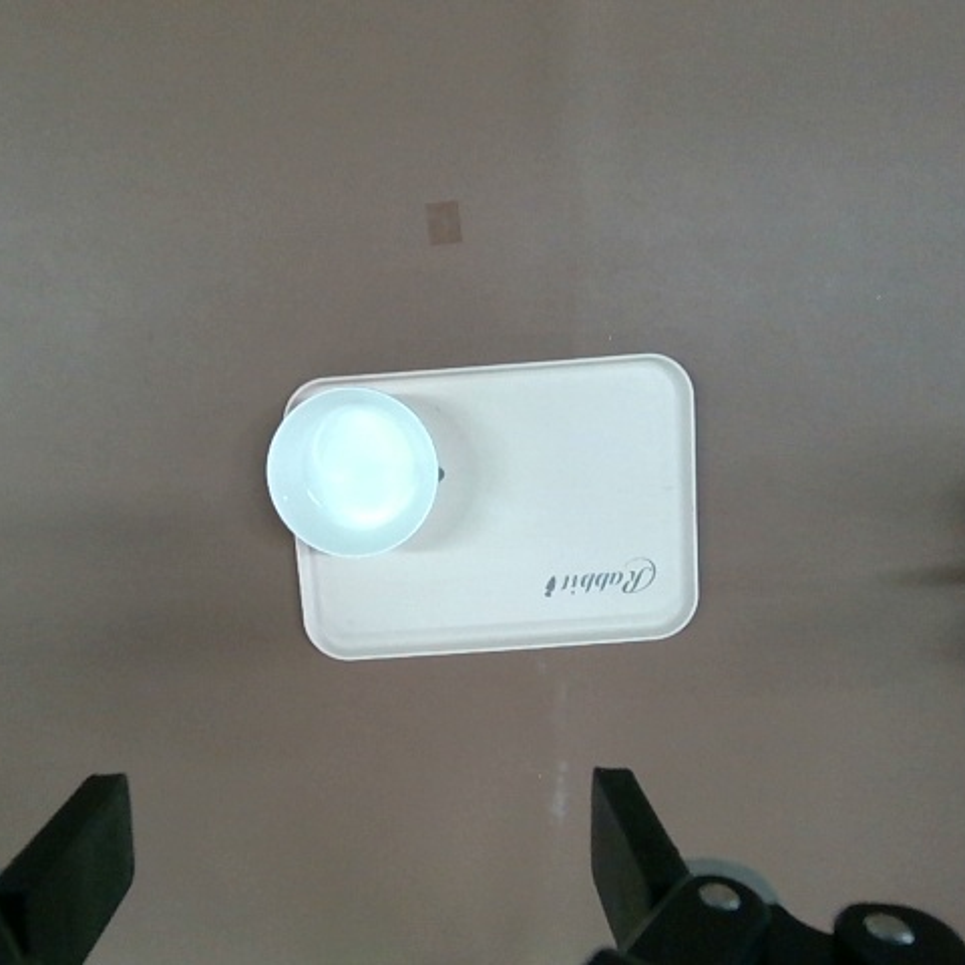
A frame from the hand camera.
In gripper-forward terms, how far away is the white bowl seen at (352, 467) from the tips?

Roughly 0.418 metres

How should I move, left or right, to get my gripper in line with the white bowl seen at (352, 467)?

Left

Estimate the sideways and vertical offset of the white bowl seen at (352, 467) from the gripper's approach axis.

0.036 metres to the left, 0.043 metres up

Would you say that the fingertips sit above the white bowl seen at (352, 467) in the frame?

No

